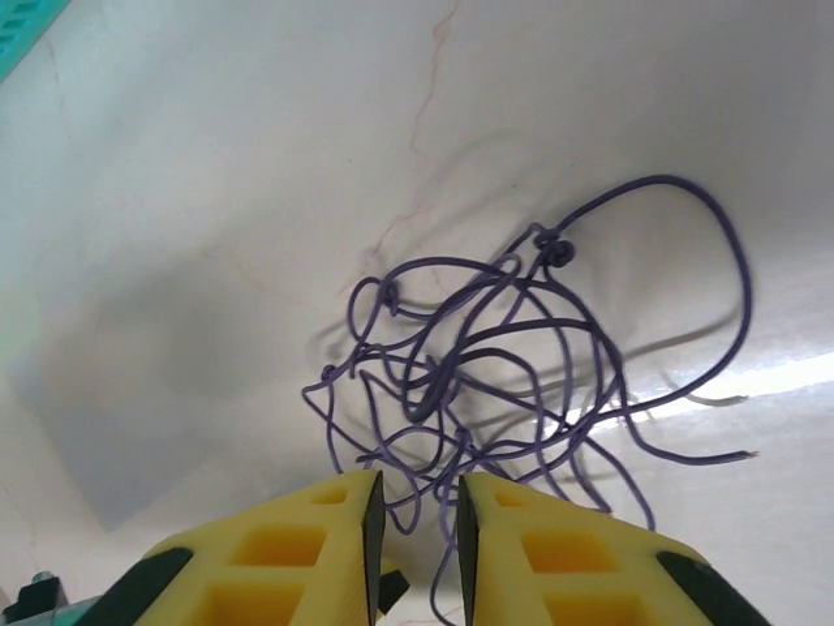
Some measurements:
For alignment with the teal plastic lattice basket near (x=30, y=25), what lateral step should the arm take? Close to 135mm left.
How deep is the teal plastic lattice basket relative to the fingertips, in the gripper's pointing direction? Close to 131mm.
